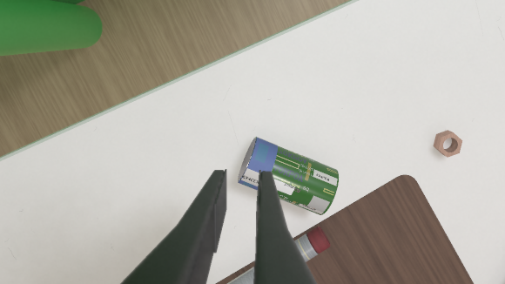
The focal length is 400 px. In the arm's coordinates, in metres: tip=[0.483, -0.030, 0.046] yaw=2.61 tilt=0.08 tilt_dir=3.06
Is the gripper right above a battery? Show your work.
Battery: pixel (291, 175)
Going straight down, the gripper lands at: (242, 121)
Gap right in the picture ~ 0.031 m
Gap up in the picture ~ -0.028 m
Picture right, in the arm's axes = (cos(yaw), sin(yaw)) = (cos(2.61), sin(2.61)) = (-0.862, 0.507)
Picture up, in the arm's axes = (-sin(yaw), cos(yaw)) = (-0.507, -0.862)
Move = gap right * picture right + gap up * picture up = 0.031 * (-0.862, 0.507) + (-0.028) * (-0.507, -0.862) = (-0.013, 0.040) m
Target = tip + move = (0.483, -0.030) + (-0.013, 0.040) = (0.470, 0.010) m
Length of the move = sqrt((-0.013)**2 + 0.040**2) = 0.042 m
Lined up (within 0.02 m)? 0.042 >= 0.02, so no
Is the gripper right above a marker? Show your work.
Marker: pixel (306, 246)
Going straight down, the gripper lands at: (242, 121)
Gap right in the picture ~ 0.046 m
Gap up in the picture ~ -0.086 m
Picture right, in the arm's axes = (cos(yaw), sin(yaw)) = (cos(2.61), sin(2.61)) = (-0.862, 0.507)
Picture up, in the arm's axes = (-sin(yaw), cos(yaw)) = (-0.507, -0.862)
Move = gap right * picture right + gap up * picture up = 0.046 * (-0.862, 0.507) + (-0.086) * (-0.507, -0.862) = (0.004, 0.097) m
Target = tip + move = (0.483, -0.030) + (0.004, 0.097) = (0.487, 0.067) m
Length of the move = sqrt(0.004**2 + 0.097**2) = 0.097 m
Lined up (within 0.02 m)? 0.097 >= 0.02, so no
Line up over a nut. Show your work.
Nut: pixel (454, 145)
Going straight down, the gripper lands at: (242, 121)
Gap right in the picture ~ 0.153 m
Gap up in the picture ~ -0.016 m
Picture right, in the arm's axes = (cos(yaw), sin(yaw)) = (cos(2.61), sin(2.61)) = (-0.862, 0.507)
Picture up, in the arm's axes = (-sin(yaw), cos(yaw)) = (-0.507, -0.862)
Move = gap right * picture right + gap up * picture up = 0.153 * (-0.862, 0.507) + (-0.016) * (-0.507, -0.862) = (-0.124, 0.091) m
Target = tip + move = (0.483, -0.030) + (-0.124, 0.091) = (0.359, 0.061) m
Length of the move = sqrt((-0.124)**2 + 0.091**2) = 0.154 m
Lined up before the move (within 0.02 m)? 0.154 >= 0.02, so no
